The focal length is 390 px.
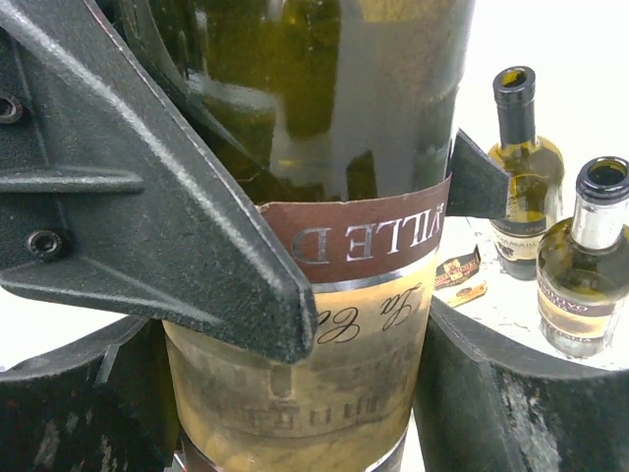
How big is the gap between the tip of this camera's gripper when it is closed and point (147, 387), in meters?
0.067

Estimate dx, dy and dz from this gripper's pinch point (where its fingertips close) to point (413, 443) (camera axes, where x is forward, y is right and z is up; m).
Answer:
(0.310, 0.121, -0.227)

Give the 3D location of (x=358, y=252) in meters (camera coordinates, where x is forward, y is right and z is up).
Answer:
(0.069, 0.007, -0.002)

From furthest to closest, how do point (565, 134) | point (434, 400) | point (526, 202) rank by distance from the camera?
point (565, 134) > point (526, 202) > point (434, 400)

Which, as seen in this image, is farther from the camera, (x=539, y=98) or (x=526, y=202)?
(x=539, y=98)

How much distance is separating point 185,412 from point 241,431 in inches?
0.75

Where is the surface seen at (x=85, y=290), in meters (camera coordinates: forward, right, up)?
(0.072, -0.044, -0.010)

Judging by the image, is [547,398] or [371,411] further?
[371,411]

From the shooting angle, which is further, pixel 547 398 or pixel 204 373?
pixel 204 373

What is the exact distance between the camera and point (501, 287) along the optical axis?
500 millimetres

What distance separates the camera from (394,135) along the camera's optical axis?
65 mm

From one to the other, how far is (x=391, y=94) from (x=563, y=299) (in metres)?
0.320

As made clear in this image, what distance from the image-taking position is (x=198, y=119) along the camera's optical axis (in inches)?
2.42

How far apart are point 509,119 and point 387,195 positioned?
0.938ft

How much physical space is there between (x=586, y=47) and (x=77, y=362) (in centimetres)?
72.4

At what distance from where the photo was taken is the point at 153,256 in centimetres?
6.3

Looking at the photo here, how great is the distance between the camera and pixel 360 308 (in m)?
0.075

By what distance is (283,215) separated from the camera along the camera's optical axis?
6.4cm

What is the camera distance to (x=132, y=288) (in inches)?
2.68

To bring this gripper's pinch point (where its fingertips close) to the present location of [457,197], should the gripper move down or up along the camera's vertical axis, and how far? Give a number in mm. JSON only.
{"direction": "up", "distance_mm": 32}

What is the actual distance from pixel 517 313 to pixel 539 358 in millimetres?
460

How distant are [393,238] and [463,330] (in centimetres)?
3.6

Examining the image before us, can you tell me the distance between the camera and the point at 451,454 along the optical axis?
0.290 ft

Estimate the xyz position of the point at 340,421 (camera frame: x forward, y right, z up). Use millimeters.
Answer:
(87, 5, -41)

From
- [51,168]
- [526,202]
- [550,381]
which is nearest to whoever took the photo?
[550,381]

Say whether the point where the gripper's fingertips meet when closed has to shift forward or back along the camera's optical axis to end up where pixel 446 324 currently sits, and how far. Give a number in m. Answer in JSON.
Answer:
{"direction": "back", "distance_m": 0.054}

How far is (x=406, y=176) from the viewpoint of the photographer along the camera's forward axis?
0.070 meters
